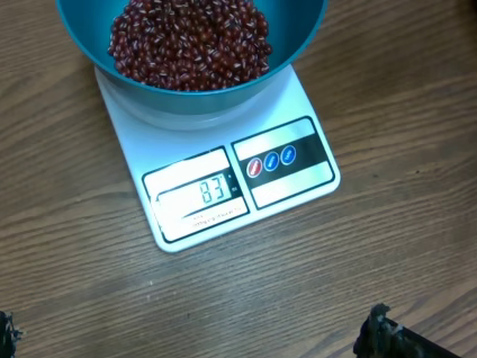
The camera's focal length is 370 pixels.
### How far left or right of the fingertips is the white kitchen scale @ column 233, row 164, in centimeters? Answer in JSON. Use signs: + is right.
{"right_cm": 3.2}

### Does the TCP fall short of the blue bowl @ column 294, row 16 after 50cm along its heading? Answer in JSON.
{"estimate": false}

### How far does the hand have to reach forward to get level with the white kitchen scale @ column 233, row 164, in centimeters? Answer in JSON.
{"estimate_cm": 19.4}

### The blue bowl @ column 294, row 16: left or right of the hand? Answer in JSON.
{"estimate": "right"}

